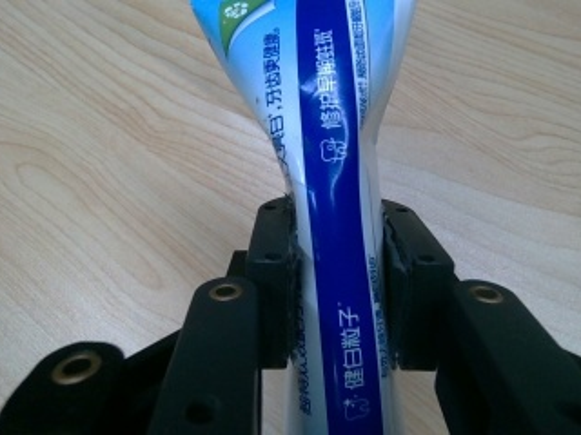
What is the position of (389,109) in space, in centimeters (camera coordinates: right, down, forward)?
(4.9, -5.4, 19.5)

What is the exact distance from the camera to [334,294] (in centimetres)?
8.4

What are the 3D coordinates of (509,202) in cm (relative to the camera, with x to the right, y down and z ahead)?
(9.7, -0.7, 17.3)

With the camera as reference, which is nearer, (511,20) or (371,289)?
(371,289)

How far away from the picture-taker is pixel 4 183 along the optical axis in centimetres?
20.0

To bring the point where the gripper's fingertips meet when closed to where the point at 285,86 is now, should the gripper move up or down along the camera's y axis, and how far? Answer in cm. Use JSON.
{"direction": "up", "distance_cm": 3.6}

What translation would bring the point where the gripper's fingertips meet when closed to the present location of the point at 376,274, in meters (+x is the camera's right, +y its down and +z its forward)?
(0.007, 0.006, -0.027)

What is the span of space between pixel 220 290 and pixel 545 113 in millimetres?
188

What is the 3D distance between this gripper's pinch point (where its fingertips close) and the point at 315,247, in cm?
2.8

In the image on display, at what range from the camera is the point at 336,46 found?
0.086 m

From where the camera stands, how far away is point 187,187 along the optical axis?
0.623ft

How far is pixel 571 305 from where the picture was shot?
15.5cm

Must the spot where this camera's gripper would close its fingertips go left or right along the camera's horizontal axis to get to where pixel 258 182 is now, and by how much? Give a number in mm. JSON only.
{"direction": "left", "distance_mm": 27}

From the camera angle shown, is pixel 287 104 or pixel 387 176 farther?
pixel 387 176

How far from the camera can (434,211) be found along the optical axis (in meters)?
0.175

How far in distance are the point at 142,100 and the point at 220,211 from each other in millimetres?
80

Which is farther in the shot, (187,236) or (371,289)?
(187,236)

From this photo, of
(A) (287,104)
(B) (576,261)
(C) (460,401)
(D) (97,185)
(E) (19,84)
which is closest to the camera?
(C) (460,401)

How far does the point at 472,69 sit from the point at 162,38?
170 mm

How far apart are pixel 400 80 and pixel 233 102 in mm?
87

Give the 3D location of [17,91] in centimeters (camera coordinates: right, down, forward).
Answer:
(-15.1, -7.0, 22.1)

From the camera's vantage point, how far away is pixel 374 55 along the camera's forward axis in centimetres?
8.7

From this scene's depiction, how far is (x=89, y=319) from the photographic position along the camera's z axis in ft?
0.564

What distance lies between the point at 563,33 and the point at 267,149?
0.549 feet

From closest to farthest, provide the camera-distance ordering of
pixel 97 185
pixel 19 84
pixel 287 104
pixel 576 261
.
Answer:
pixel 287 104 → pixel 576 261 → pixel 97 185 → pixel 19 84

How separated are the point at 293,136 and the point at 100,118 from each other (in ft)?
0.529

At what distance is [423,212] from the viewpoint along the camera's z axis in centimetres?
17.5
